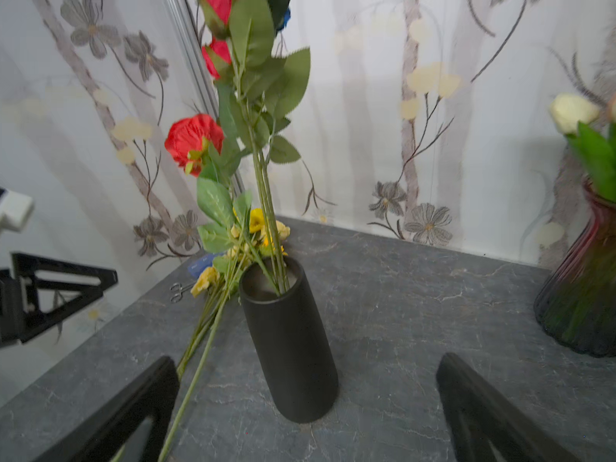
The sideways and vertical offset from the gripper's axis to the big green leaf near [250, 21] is 4.4 cm left and 13.0 cm up.
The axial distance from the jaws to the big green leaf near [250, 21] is 18.8 cm.
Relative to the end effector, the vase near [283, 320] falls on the left.
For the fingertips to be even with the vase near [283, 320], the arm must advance 13.6 cm.
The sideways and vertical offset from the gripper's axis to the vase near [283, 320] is 2.1 cm left and 11.4 cm down.
